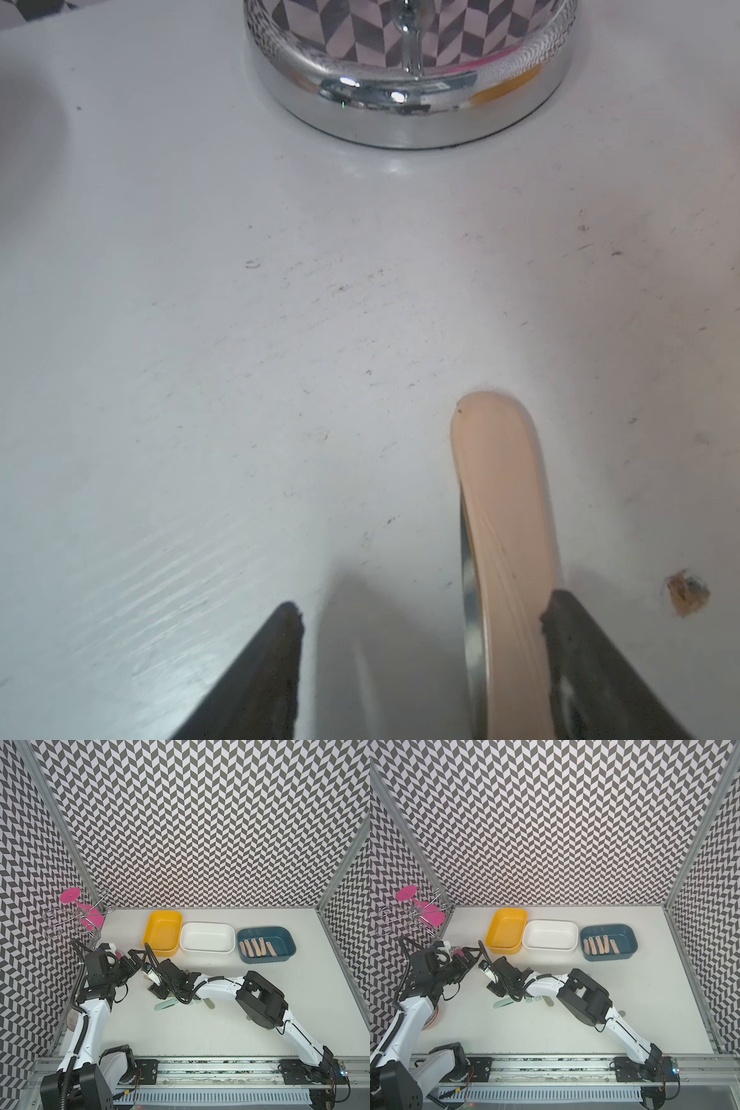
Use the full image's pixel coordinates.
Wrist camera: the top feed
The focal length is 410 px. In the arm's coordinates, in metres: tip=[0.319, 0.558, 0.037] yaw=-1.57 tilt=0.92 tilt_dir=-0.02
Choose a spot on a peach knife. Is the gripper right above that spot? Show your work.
Peach knife: pixel (499, 487)
Going straight down, the gripper lands at: (400, 616)
Gap right in the image ≈ 0.027 m
Gap up in the image ≈ 0.029 m
Image right, in the arm's axes = (cos(yaw), sin(yaw)) = (cos(-1.57), sin(-1.57)) = (0.001, -1.000)
Image up, in the arm's axes = (-sin(yaw), cos(yaw)) = (1.000, 0.001)
Move = gap right × image right + gap up × image up = 0.027 × (0.001, -1.000) + 0.029 × (1.000, 0.001) = (0.029, -0.027) m
Target = tip + move = (0.319, 0.558) + (0.029, -0.027) = (0.348, 0.531) m
Distance to move = √(0.029² + (-0.027)²) = 0.040 m
Lined up (within 0.02 m)? 0.040 ≥ 0.02, so no
